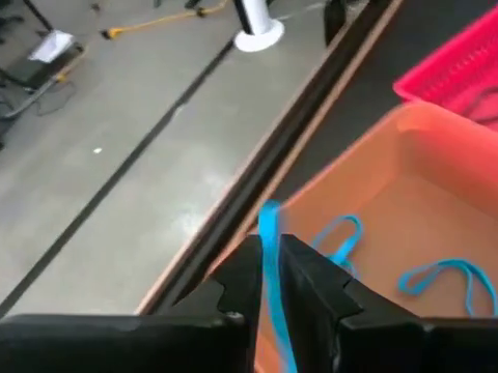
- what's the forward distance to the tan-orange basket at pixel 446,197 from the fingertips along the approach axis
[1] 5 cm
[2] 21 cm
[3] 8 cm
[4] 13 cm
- [4] 13 cm
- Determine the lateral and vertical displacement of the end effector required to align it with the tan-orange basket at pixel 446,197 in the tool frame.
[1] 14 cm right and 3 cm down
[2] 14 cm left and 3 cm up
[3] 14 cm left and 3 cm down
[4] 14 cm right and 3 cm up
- [1] 14 cm right and 3 cm down
